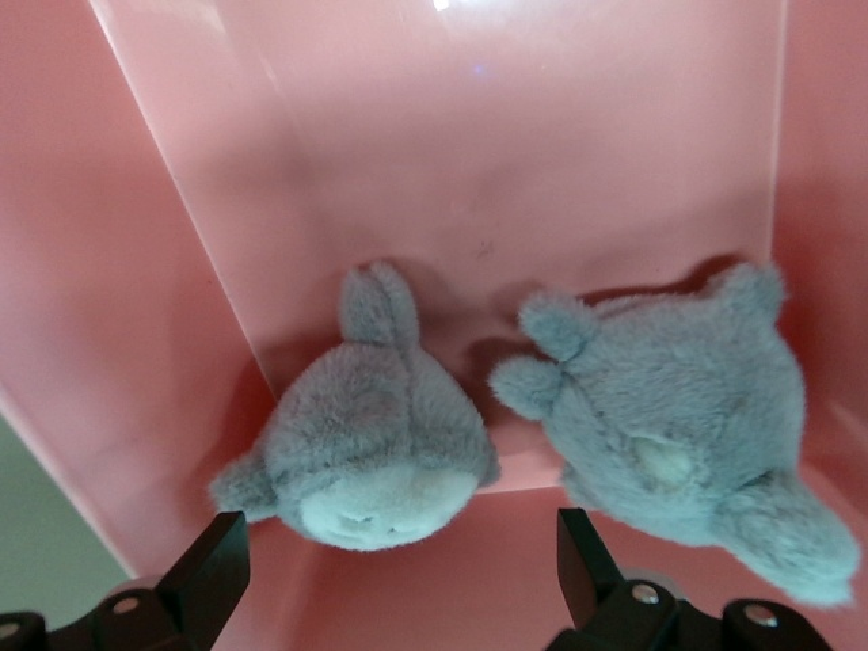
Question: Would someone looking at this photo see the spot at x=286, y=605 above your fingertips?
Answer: no

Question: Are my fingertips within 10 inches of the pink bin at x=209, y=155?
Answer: yes

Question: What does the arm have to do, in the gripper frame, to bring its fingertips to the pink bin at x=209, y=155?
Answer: left 2.9 inches, then up 4.7 inches, then forward 1.9 inches

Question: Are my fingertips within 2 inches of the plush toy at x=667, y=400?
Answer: no

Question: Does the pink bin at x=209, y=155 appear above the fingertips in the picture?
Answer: yes

